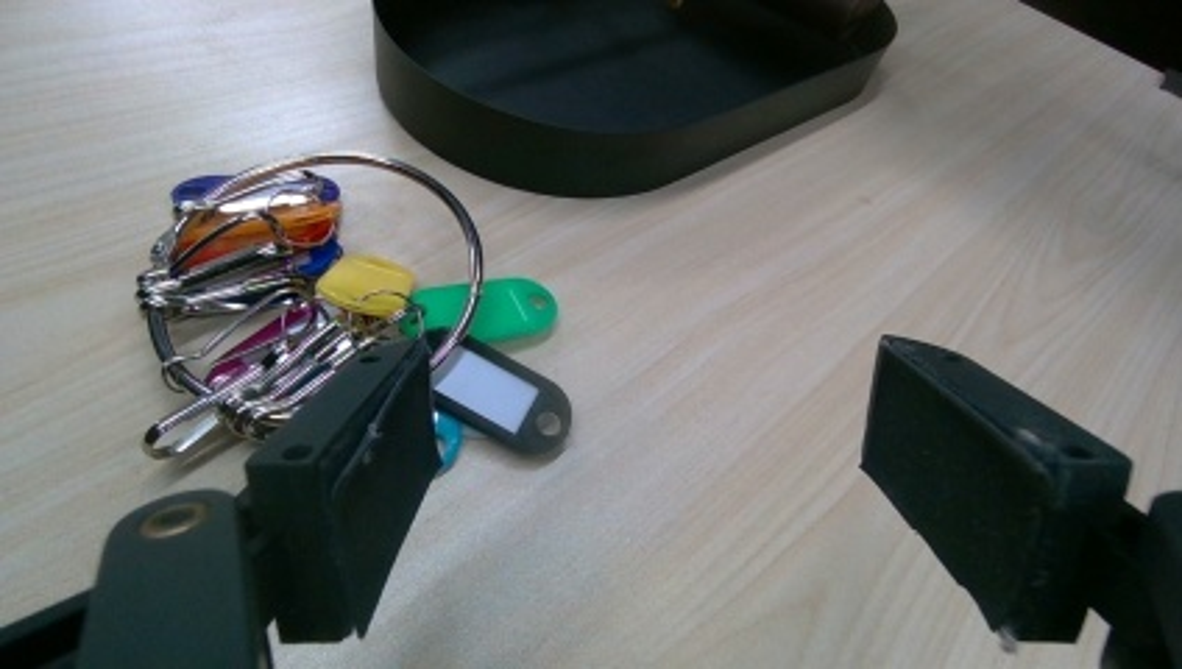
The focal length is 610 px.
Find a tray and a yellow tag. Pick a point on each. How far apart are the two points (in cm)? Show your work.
Tray: at (584, 98), depth ≈ 26.8 cm
Yellow tag: at (366, 285), depth ≈ 16.7 cm
Gap in the image plane ≈ 10.8 cm
Depth gap = 26.8 − 16.7 = 10.1 cm
Distance = √(gap in the image plane² + depth gap²) = √(10.8² + 10.1²) = 14.8 cm
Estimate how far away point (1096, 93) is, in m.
0.406
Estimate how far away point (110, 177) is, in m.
0.188
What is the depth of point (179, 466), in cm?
14.1
